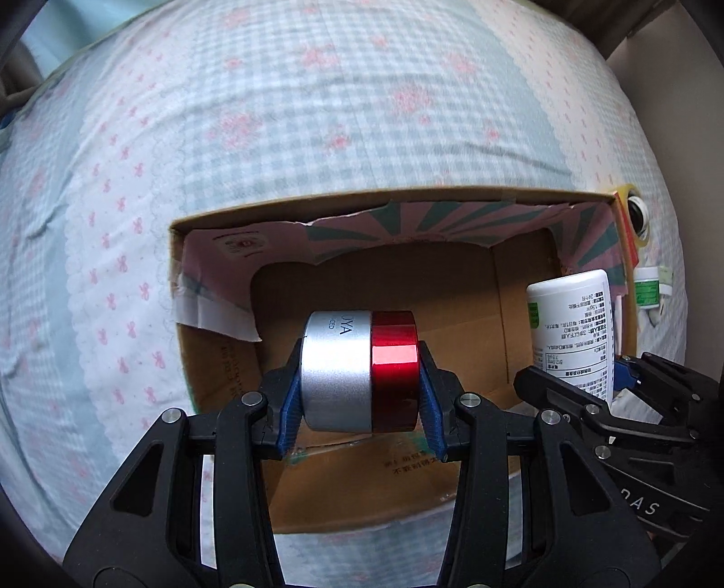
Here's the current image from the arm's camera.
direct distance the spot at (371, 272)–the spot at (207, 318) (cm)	12.3
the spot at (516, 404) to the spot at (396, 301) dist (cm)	14.0
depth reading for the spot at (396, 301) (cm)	21.2
